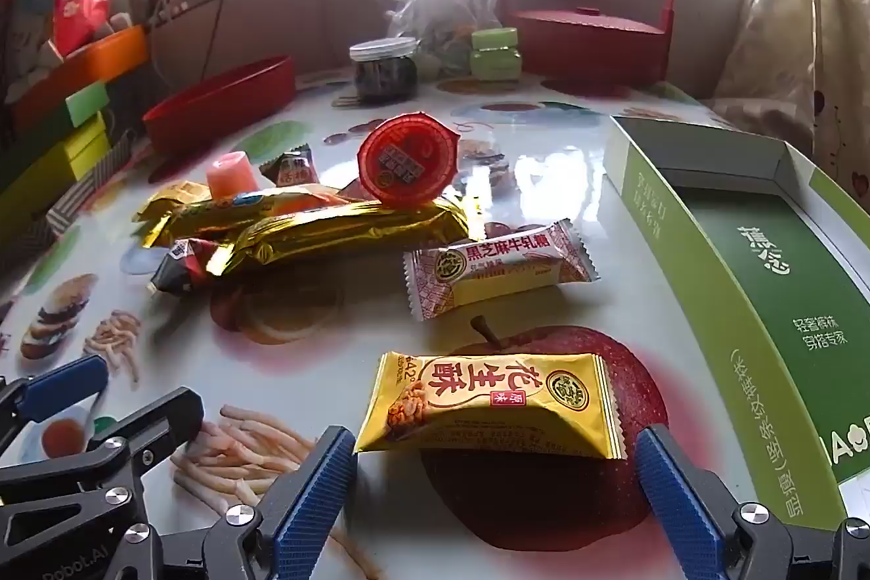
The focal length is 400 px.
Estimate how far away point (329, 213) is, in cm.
16.7
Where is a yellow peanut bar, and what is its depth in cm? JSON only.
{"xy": [492, 407], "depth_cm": 10.7}
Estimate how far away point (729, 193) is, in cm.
22.3
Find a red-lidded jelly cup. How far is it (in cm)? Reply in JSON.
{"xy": [408, 159], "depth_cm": 16.9}
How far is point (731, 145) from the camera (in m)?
0.224
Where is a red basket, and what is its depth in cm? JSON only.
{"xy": [587, 36], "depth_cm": 36.7}
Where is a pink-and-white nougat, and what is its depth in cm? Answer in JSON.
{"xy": [498, 269], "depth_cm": 15.1}
